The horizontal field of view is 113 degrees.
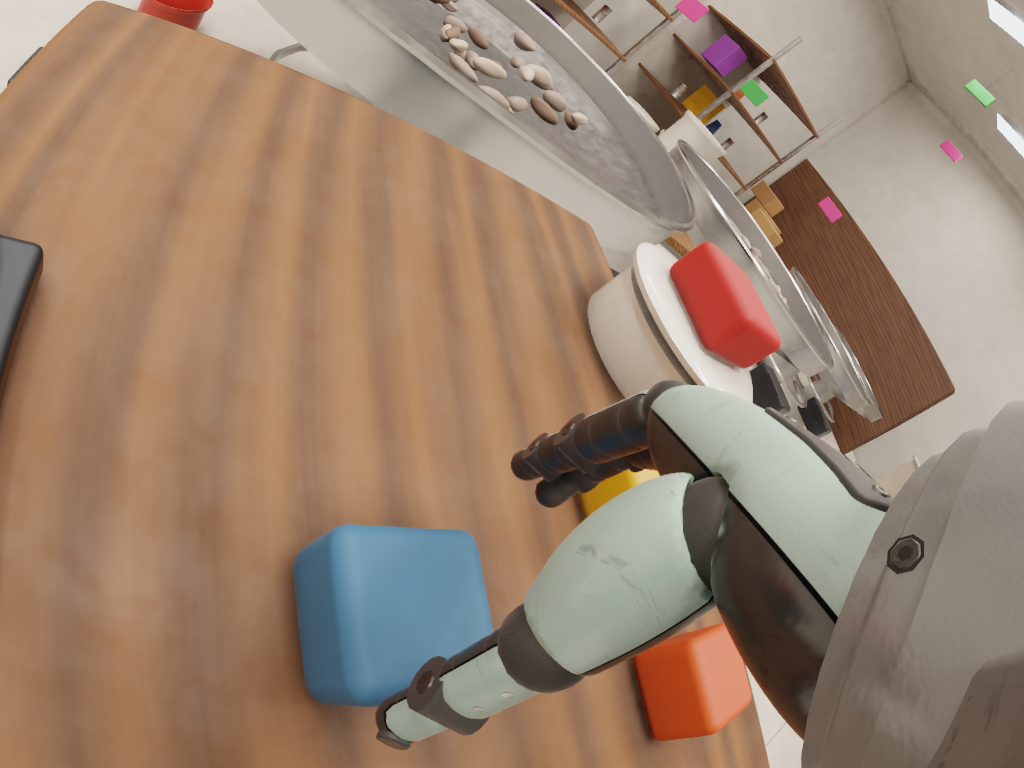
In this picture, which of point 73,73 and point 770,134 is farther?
point 770,134

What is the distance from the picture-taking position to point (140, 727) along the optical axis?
4.24 inches

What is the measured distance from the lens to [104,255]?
0.172 metres

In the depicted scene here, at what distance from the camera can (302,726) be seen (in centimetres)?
14.5

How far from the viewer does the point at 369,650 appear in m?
0.135

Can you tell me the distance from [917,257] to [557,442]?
916.4 centimetres

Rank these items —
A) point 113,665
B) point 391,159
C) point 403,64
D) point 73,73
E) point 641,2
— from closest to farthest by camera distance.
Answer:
point 113,665 → point 73,73 → point 391,159 → point 403,64 → point 641,2

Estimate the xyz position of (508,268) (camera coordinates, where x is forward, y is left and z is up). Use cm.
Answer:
(39.4, 0.3, 8.9)

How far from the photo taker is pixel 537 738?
205 millimetres

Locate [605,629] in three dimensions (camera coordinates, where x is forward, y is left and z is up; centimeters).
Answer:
(7.4, -1.5, -3.9)

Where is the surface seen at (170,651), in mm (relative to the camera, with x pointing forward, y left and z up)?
(129, 113, -88)

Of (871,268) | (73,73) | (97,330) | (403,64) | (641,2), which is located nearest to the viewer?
(97,330)

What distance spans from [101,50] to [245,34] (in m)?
2.118

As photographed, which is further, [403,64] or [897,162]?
[897,162]

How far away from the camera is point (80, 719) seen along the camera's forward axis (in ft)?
0.312

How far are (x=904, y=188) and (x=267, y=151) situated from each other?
972.2cm

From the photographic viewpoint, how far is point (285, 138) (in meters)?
0.289

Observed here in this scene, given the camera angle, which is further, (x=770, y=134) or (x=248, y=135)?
(x=770, y=134)

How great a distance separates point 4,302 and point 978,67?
27.461 ft

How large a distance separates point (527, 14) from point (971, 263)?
7936mm

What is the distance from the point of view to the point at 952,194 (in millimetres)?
5864

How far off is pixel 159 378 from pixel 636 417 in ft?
0.578

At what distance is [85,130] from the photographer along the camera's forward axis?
18.2cm
